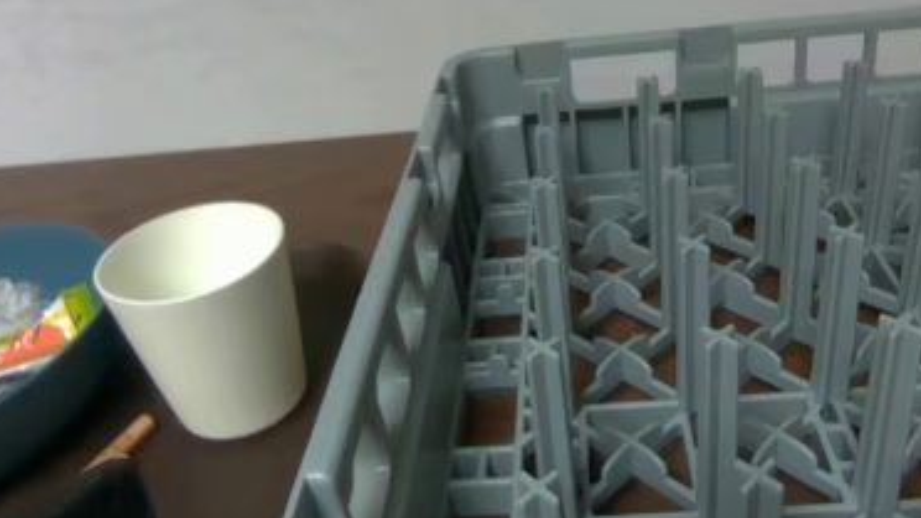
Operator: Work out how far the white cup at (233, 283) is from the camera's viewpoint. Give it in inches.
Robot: 12.0 in
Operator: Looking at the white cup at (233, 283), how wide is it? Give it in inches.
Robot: 2.6 in
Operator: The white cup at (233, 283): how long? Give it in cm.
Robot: 10.1 cm
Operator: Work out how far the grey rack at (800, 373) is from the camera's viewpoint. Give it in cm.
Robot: 34.4 cm
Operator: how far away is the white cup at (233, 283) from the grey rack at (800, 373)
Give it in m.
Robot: 0.235 m
